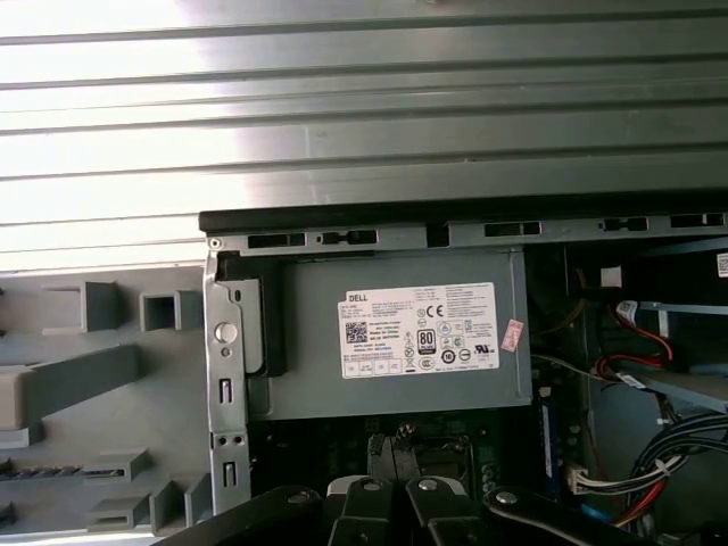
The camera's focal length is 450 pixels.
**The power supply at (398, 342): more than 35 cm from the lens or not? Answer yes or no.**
No

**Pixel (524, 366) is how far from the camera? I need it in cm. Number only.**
22

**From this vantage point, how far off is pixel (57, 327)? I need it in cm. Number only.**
37

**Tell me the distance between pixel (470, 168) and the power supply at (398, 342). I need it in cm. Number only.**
22

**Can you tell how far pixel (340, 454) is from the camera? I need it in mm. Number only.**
356

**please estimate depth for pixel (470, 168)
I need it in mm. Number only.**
382

